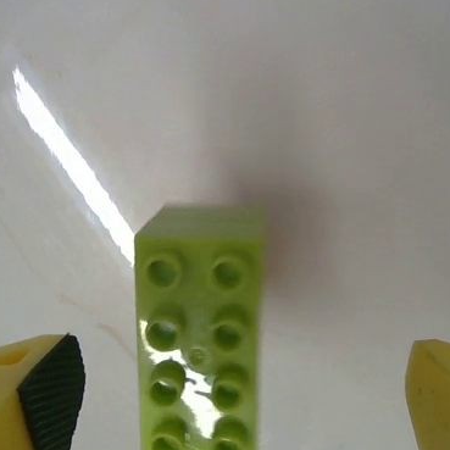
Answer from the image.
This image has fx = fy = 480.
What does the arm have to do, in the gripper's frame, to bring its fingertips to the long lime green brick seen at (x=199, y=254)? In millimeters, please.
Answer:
Should be 11 millimeters left, 3 millimeters up and 32 millimeters forward.
